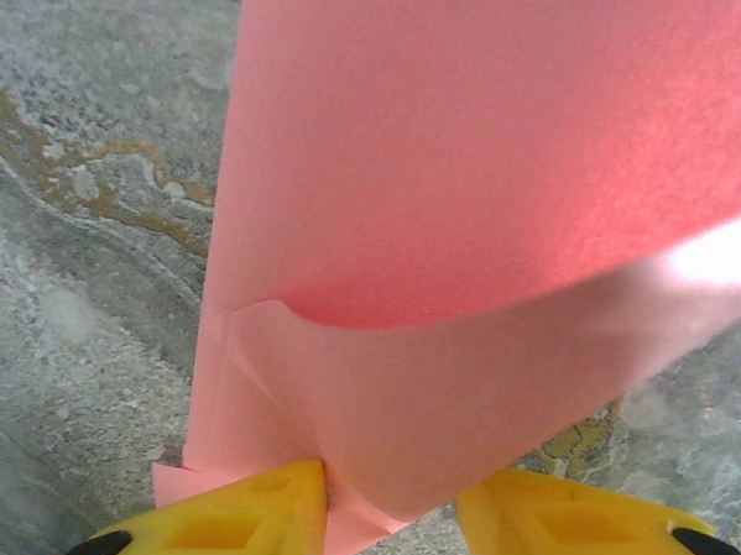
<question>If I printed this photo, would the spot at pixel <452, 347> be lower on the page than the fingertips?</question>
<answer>no</answer>
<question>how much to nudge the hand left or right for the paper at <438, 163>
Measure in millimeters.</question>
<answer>4 mm right</answer>
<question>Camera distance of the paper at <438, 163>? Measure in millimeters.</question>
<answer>65 mm</answer>
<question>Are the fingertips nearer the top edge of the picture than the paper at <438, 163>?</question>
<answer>no</answer>
